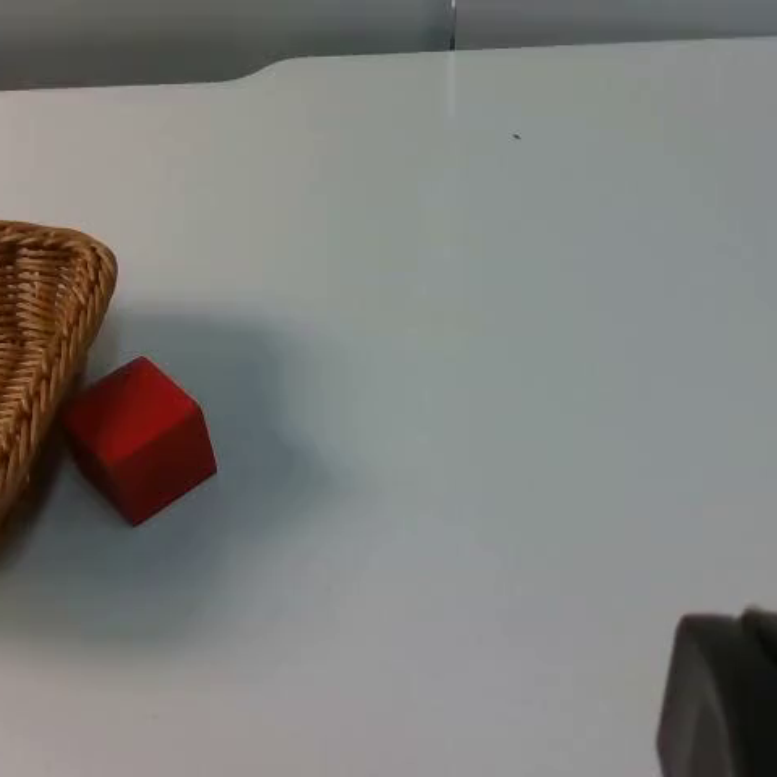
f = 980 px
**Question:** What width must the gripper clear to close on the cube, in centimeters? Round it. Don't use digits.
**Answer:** seven centimetres

